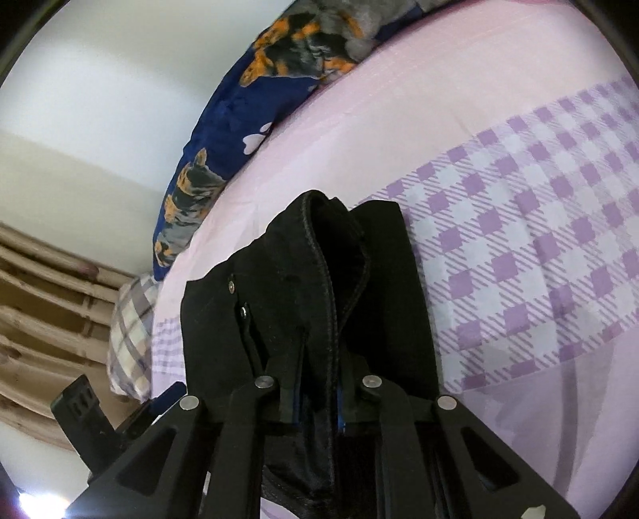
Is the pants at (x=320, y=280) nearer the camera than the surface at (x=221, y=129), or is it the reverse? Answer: The pants at (x=320, y=280).
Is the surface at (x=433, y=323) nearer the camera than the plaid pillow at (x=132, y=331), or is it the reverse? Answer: The surface at (x=433, y=323).
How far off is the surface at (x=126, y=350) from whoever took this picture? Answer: Approximately 64.6 cm.
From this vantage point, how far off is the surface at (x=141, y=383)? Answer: I'd estimate 59.0 cm.
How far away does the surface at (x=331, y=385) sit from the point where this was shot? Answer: About 8.7 cm from the camera.
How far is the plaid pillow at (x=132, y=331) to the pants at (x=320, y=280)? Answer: I get 90.5 cm.
